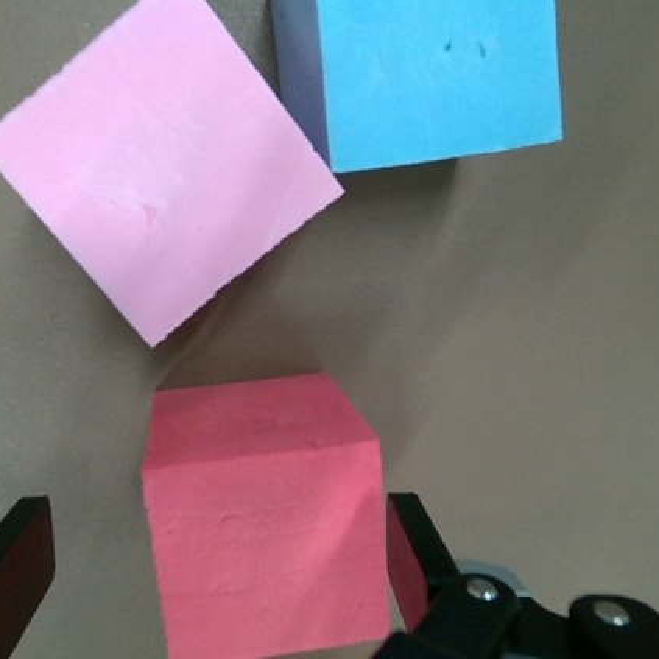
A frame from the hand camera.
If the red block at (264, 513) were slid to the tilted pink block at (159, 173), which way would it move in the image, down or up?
up
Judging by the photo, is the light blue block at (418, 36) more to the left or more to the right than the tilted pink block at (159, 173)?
right
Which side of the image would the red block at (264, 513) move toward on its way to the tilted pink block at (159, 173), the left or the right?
left
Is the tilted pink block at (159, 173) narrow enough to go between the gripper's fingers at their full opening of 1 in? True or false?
false
